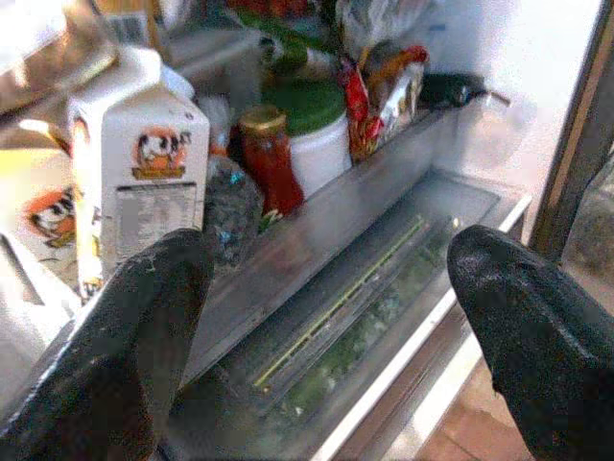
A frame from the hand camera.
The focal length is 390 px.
Depth to the point at (588, 82), please. Tell me briefly.
Answer: Depth: 38.0 cm.
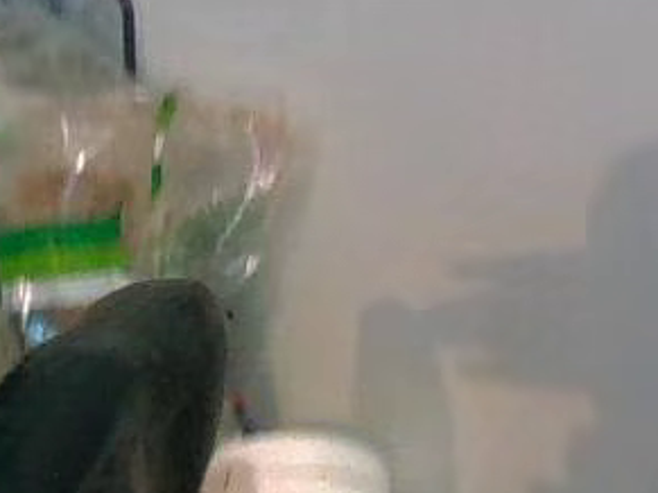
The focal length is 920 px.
Depth to the point at (55, 310), please. Tell me briefly.
Answer: Depth: 16.0 cm.
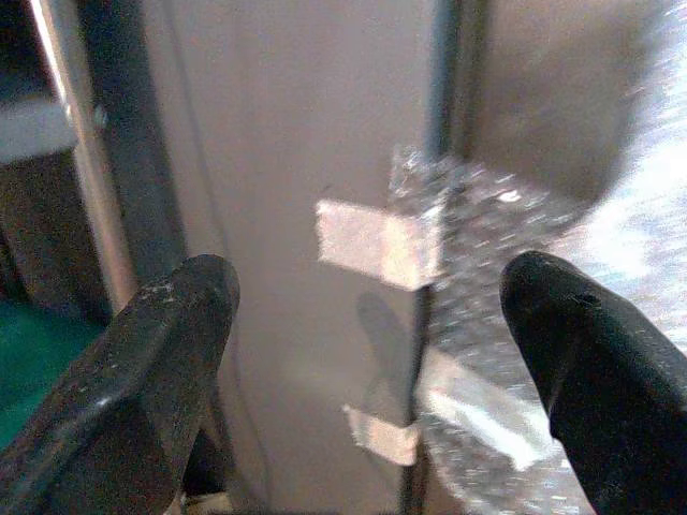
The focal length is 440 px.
Depth to the point at (267, 151), please. Tell me briefly.
Answer: Depth: 23.7 cm.
